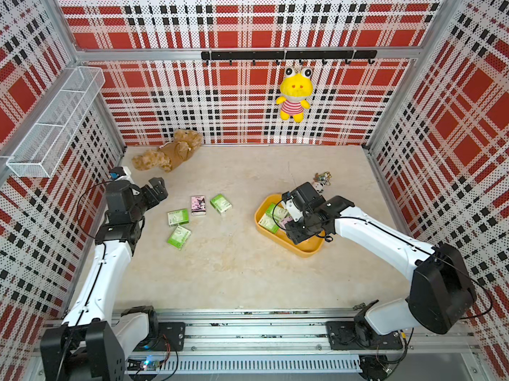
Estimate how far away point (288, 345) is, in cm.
74.1
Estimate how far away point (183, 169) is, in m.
1.151
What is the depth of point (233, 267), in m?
0.882
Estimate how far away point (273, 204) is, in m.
1.001
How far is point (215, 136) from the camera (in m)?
1.269
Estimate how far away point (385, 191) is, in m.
1.114
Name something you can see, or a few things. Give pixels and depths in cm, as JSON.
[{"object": "green tissue pack", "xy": [179, 217], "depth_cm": 97.3}, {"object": "pink tissue pack", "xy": [198, 203], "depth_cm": 101.2}, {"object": "small keychain toy", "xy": [326, 176], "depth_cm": 110.5}, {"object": "brown teddy bear", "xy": [185, 143], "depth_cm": 106.9}]
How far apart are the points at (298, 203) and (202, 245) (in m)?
0.409
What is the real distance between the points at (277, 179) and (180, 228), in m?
0.444
